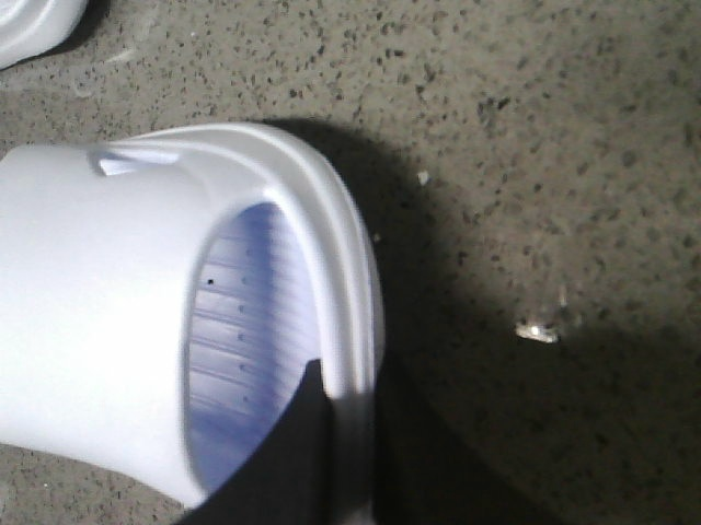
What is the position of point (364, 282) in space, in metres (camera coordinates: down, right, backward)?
(0.006, 0.002, -0.104)

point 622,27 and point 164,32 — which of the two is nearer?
point 622,27

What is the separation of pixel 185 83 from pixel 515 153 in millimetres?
128

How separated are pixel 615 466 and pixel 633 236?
0.155ft

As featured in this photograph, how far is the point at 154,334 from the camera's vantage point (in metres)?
0.12

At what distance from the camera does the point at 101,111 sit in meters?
0.23

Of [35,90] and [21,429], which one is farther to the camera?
[35,90]

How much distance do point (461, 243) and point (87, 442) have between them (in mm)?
104

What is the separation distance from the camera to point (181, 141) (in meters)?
0.14

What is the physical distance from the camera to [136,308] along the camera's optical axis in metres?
0.12

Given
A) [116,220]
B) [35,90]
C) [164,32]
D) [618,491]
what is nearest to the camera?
[618,491]

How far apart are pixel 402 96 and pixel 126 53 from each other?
135mm

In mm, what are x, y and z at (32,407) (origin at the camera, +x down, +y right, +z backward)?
(39, -80, -134)

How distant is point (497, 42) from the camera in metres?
0.13

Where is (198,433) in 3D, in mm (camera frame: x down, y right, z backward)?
(48, -41, -141)

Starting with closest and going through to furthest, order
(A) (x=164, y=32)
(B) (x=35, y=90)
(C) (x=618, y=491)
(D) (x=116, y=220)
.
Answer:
(C) (x=618, y=491)
(D) (x=116, y=220)
(A) (x=164, y=32)
(B) (x=35, y=90)

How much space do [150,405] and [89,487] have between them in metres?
0.14

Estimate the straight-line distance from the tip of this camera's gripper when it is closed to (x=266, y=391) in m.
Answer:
0.04

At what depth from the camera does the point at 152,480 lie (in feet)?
0.43

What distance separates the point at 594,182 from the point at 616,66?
0.95 inches

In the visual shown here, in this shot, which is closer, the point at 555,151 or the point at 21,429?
the point at 555,151

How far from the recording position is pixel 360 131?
150mm

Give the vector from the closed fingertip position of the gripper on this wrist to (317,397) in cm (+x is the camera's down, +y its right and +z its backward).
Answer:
(-0.6, -0.7, 2.3)

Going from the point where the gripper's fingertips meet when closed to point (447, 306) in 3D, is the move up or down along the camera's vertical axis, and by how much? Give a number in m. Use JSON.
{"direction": "up", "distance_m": 0.018}

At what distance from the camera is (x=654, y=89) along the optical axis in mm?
108

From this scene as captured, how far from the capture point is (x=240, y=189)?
4.83 inches

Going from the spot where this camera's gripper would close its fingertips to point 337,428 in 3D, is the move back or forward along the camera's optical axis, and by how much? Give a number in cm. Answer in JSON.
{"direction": "back", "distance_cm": 3.3}
